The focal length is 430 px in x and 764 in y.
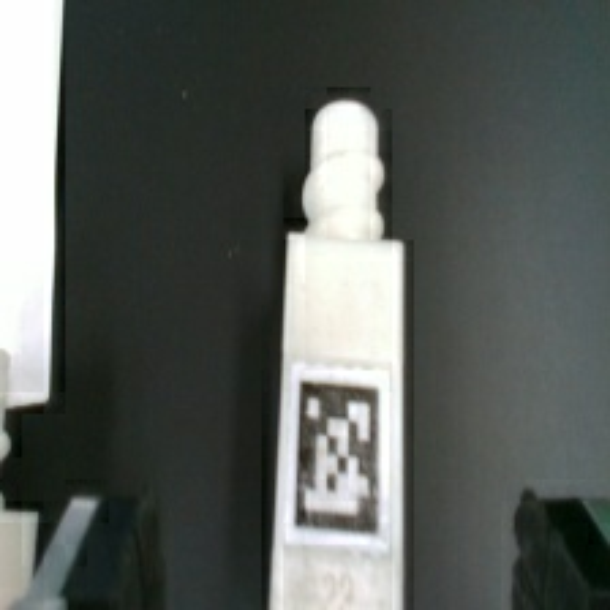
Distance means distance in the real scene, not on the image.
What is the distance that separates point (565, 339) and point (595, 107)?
4.9 cm

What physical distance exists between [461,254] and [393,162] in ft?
0.093

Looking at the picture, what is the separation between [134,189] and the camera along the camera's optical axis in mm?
145

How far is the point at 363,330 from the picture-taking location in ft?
0.352

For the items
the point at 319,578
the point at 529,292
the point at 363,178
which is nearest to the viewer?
the point at 319,578

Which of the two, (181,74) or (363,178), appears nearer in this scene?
(363,178)

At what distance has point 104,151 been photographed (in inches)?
5.78

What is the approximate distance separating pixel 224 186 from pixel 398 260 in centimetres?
6.4

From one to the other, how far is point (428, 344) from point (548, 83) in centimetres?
6.9

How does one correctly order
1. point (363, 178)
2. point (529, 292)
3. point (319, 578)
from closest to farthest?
point (319, 578)
point (363, 178)
point (529, 292)

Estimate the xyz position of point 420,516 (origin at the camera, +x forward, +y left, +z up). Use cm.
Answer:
(13.0, -3.4, -3.7)

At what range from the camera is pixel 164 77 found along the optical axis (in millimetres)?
151

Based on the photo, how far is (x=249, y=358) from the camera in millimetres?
137

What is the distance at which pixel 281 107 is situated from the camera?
0.489 feet

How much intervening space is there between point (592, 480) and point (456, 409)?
0.043 meters

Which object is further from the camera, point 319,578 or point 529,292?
point 529,292

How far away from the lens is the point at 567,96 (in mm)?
150

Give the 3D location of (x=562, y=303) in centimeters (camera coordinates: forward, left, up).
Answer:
(14.0, -8.2, -0.1)

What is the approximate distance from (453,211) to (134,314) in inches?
4.19

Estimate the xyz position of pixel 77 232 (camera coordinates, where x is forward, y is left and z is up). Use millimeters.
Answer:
(143, 76, 13)

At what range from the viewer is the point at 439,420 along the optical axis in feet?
0.442

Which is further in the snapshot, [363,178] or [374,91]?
[374,91]

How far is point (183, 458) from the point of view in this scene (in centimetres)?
13.3
